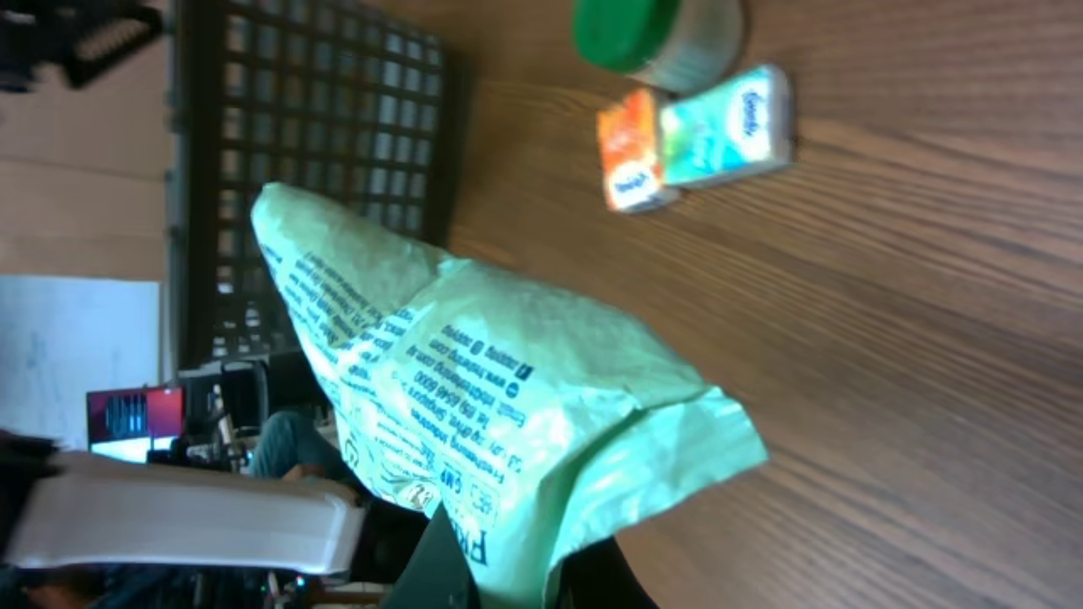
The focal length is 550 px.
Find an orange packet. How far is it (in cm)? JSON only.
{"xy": [637, 193], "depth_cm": 36.6}
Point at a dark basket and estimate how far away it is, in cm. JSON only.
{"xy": [317, 95], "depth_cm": 50.5}
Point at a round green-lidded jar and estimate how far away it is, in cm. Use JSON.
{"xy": [660, 41], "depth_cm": 29.6}
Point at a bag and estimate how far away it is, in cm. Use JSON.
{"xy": [525, 413], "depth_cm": 7.1}
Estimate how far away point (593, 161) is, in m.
0.445
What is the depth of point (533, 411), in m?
0.071
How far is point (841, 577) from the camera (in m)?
0.282
